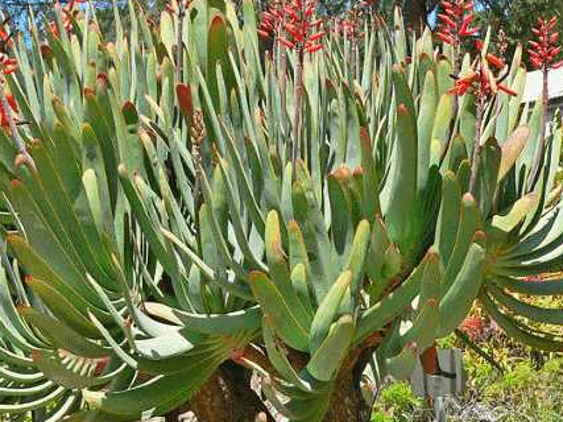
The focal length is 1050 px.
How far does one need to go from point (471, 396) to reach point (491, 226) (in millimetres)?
5276

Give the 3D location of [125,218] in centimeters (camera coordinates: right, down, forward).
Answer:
(-50, 2, 333)

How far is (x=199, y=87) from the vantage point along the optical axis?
351 cm

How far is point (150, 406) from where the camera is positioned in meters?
3.10

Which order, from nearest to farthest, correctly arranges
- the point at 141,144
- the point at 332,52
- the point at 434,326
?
1. the point at 434,326
2. the point at 141,144
3. the point at 332,52

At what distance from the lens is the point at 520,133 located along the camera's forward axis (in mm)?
3387

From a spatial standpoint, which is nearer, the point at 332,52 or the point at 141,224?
the point at 141,224

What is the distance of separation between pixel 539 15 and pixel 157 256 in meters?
15.9

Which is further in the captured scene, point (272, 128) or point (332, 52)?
point (332, 52)

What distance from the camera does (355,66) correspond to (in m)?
4.39

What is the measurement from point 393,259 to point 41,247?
103 cm

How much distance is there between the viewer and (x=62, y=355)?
334cm

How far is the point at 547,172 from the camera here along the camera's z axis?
3.99 metres

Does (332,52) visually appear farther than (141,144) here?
Yes

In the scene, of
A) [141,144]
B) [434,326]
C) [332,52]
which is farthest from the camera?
[332,52]

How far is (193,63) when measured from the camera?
3.66 m

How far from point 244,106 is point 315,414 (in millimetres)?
1037

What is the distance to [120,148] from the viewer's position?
3227mm

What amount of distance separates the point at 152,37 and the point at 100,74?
85cm

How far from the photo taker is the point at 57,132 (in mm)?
3187

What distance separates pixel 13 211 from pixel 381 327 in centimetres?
121

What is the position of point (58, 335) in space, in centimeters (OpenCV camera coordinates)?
(-61, 34, 287)

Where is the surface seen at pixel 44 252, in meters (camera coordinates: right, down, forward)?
(-0.70, 0.12, 3.07)
